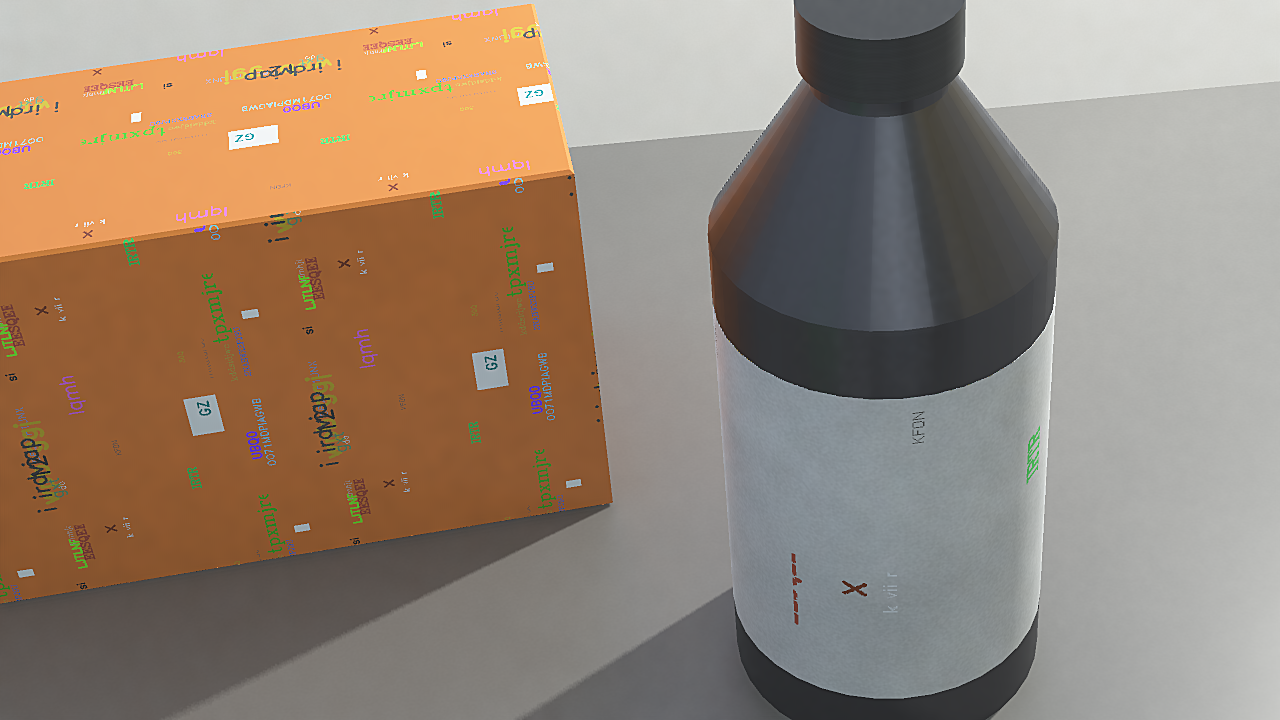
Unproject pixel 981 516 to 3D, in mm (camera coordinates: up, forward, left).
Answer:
(-30, 433, -66)

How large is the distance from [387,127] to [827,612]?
5.63 inches

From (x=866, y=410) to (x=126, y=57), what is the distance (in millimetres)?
530

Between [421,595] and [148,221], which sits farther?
[421,595]

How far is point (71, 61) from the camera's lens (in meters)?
0.86

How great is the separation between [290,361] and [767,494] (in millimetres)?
117

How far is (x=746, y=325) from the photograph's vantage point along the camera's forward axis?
0.41 m

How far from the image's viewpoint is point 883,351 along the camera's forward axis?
0.40 metres

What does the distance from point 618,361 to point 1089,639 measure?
0.15 m

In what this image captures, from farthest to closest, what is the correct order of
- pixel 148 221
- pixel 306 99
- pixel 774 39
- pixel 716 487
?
pixel 774 39
pixel 716 487
pixel 306 99
pixel 148 221

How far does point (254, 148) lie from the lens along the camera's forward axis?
486 mm

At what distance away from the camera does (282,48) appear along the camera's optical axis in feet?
1.70

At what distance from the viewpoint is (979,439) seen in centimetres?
41.9

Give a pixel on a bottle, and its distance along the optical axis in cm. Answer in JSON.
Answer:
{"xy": [884, 378], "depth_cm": 40.5}

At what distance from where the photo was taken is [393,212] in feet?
1.54

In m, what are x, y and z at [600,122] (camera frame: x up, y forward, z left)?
(0.095, 0.896, 0.016)

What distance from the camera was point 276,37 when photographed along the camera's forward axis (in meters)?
0.86

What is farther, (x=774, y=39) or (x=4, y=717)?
(x=774, y=39)
